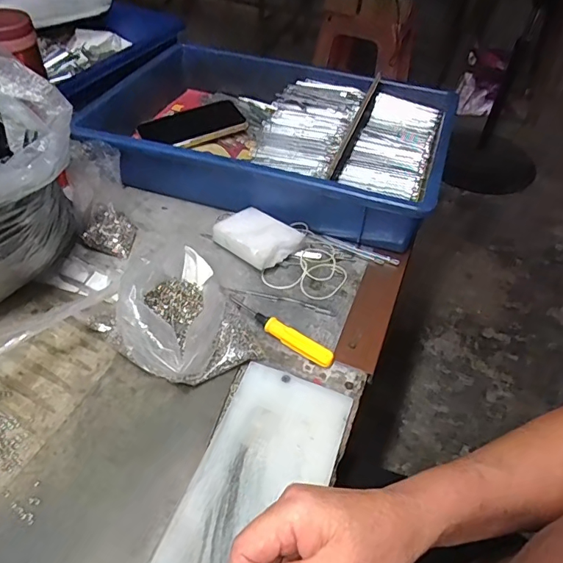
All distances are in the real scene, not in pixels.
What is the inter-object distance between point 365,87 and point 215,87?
9.14 inches

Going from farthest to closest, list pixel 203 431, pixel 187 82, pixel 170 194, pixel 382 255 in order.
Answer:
pixel 187 82 > pixel 170 194 > pixel 382 255 > pixel 203 431

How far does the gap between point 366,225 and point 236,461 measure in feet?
0.913

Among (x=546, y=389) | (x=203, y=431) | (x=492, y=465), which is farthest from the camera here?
(x=546, y=389)

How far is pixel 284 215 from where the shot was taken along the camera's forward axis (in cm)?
54.0

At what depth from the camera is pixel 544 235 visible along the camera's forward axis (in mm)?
1381

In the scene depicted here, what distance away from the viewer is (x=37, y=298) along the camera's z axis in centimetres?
45.9

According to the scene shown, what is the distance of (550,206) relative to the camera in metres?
1.397

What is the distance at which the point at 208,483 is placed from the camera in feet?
1.119

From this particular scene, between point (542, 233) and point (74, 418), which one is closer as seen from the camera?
point (74, 418)

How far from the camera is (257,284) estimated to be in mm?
484

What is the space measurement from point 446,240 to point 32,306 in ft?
3.783

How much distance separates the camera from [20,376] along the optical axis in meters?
0.401

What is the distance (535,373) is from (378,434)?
0.417 m

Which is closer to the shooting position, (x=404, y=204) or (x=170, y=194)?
(x=404, y=204)

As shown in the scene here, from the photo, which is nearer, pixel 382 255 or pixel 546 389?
pixel 382 255

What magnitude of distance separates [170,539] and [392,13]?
1546 millimetres

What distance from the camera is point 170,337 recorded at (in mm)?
390

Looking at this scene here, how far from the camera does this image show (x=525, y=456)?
0.304 meters

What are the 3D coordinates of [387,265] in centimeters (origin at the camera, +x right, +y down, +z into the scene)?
(11.4, -1.7, 50.8)

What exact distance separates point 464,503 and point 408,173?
36.1 centimetres

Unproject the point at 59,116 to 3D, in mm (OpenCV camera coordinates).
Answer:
(-180, -134, 386)

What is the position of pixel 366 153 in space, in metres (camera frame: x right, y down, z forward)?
(0.100, -0.150, 0.560)
